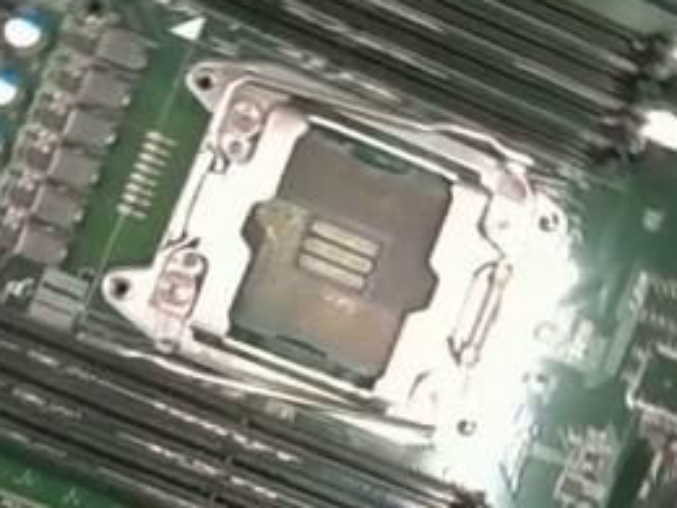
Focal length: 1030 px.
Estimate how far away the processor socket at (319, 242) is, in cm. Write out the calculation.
True span ≈ 8.7 cm
Edge pixels: (182, 189), (503, 313)
Apparent span = √((503 − 182)² + (313 − 189)²) = 344 px
Depth = focal length × true span ÷ apparent span = 1030 × 8.7 ÷ 344 = 26.0 cm
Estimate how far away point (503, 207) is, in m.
0.257
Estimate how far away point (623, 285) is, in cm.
26.4
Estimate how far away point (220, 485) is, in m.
0.257
